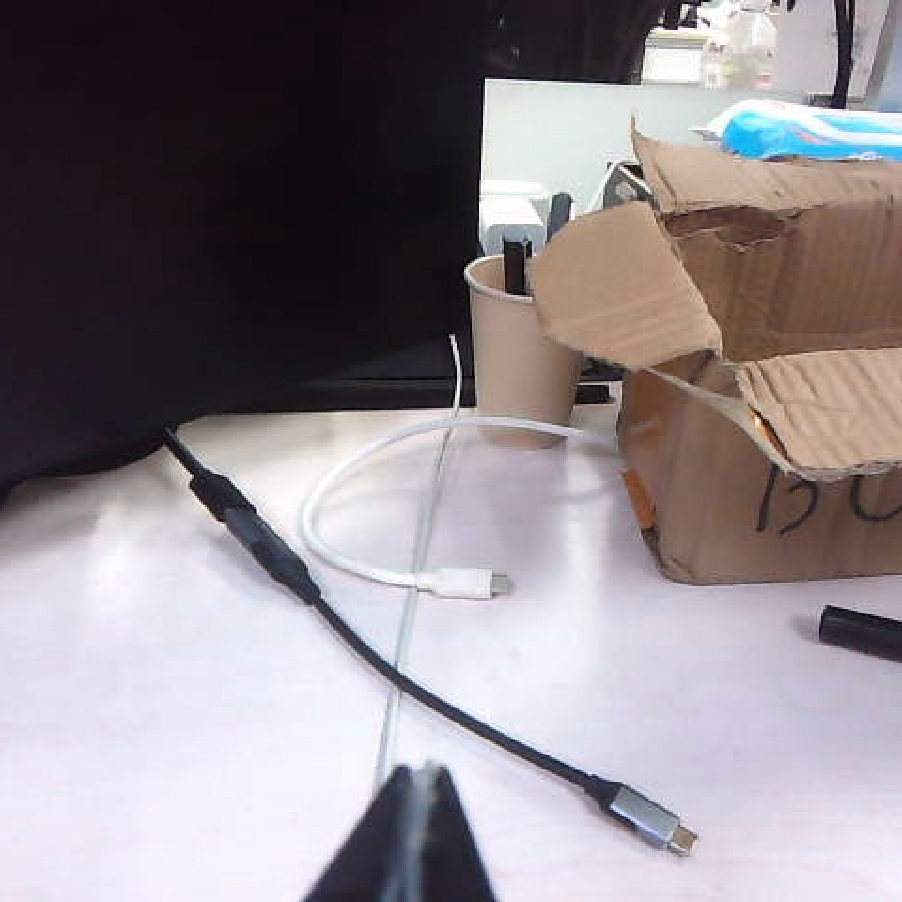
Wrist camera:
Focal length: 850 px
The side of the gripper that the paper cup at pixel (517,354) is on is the right.
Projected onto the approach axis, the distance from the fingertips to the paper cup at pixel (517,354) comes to 35 cm.
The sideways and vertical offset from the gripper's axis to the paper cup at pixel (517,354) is 1 cm right and 9 cm down.
